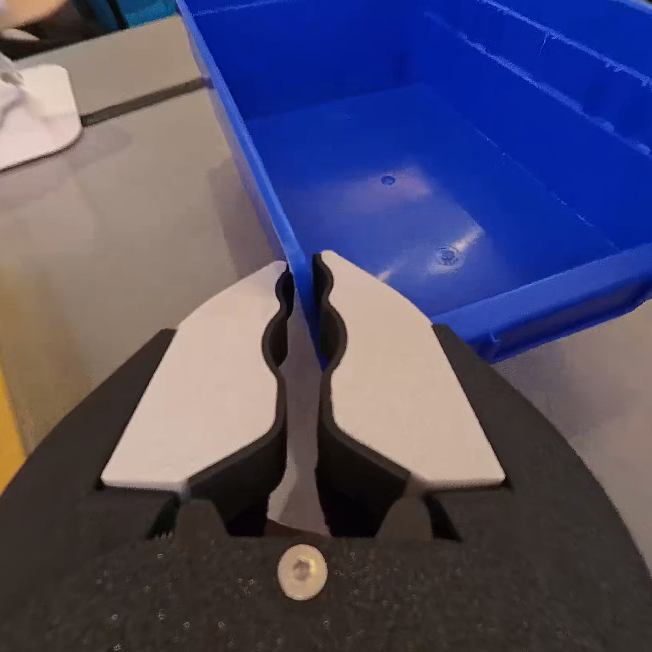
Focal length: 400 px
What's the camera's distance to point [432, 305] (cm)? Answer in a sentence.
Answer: I'd estimate 22.1 cm.
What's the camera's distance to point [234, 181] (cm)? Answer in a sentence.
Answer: I'd estimate 33.3 cm.
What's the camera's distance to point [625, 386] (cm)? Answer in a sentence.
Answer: I'd estimate 24.5 cm.
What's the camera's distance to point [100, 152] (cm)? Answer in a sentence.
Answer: I'd estimate 35.6 cm.
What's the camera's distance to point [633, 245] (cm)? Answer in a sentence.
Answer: I'd estimate 22.8 cm.
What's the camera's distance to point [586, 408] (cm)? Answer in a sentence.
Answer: I'd estimate 24.0 cm.
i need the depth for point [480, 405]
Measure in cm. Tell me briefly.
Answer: 7.8 cm or so.
